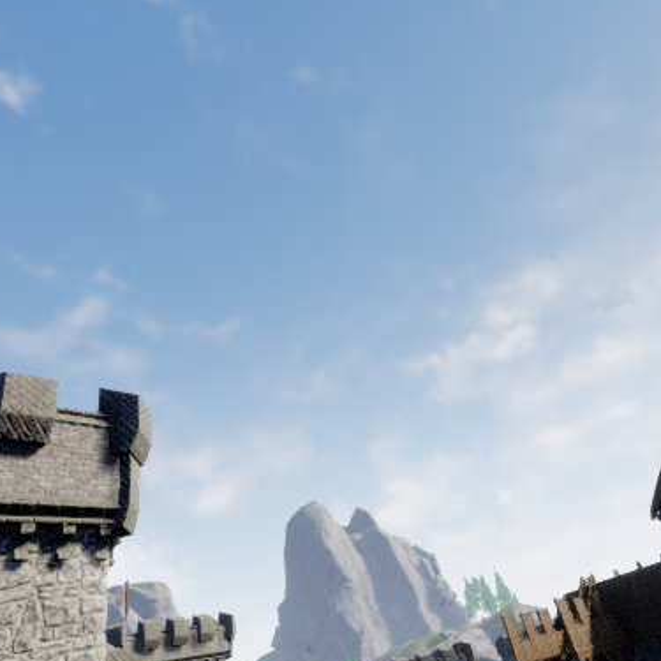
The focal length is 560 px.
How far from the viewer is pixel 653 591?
3144 cm

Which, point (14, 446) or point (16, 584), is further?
point (14, 446)

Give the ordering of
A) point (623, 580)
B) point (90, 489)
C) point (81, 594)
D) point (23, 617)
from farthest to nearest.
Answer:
point (623, 580)
point (90, 489)
point (81, 594)
point (23, 617)

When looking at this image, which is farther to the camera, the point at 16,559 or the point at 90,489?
the point at 90,489

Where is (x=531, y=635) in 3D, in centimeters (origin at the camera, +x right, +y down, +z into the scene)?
(1073, 1594, 3028)

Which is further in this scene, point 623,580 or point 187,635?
point 187,635

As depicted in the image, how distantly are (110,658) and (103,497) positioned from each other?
5.70 meters

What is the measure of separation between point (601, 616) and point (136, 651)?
3502 centimetres

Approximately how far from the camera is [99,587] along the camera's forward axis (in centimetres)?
1573

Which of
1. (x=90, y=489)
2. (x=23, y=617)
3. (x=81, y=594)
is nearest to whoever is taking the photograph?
(x=23, y=617)

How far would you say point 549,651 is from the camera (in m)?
30.7

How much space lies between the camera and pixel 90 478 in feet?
54.2

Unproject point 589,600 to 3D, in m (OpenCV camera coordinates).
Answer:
(13.85, 14.16, 30.08)

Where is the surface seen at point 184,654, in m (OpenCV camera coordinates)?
(-11.68, 26.24, 49.01)

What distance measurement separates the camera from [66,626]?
1472 centimetres

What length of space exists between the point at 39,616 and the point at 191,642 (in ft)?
133

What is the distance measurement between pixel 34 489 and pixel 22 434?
1440 mm

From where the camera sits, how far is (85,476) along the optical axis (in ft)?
54.0

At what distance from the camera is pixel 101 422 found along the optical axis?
693 inches

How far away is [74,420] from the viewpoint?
55.7 ft

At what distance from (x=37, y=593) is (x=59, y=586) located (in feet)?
1.63

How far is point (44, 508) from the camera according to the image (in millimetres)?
15335

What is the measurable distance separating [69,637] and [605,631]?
26446 mm
